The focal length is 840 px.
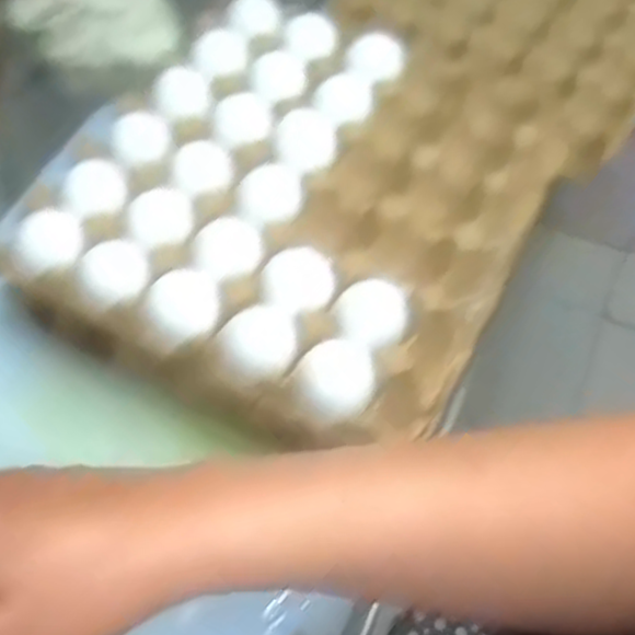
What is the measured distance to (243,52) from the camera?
0.60 m

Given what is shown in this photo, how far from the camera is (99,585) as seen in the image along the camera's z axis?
0.933 ft

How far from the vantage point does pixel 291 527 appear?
1.011 feet

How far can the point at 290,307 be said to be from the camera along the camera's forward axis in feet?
1.56

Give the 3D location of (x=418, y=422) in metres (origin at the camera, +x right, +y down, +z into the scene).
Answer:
(0.057, 0.059, 0.479)

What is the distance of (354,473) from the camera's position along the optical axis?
12.59 inches

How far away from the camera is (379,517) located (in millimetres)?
317

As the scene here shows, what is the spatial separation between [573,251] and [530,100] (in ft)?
3.62

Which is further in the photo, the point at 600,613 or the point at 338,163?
the point at 338,163

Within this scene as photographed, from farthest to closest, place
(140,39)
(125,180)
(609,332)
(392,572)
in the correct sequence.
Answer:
(609,332) → (140,39) → (125,180) → (392,572)

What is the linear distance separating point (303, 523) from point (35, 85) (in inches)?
24.71

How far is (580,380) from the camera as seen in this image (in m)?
1.58

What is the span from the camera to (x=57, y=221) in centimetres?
50.4

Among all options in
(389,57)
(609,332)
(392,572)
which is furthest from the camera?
(609,332)

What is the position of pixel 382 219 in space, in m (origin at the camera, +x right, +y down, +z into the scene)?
(0.040, -0.060, 0.518)

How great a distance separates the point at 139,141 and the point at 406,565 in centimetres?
35.0

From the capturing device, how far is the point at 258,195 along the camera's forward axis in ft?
1.69

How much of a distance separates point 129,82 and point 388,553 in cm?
61.6

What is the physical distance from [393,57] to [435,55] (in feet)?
0.38

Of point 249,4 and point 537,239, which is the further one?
point 537,239

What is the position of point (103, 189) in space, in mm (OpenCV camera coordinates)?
(-135, -80, 524)

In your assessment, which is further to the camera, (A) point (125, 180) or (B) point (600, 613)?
(A) point (125, 180)

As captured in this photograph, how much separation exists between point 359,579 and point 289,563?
0.03 m
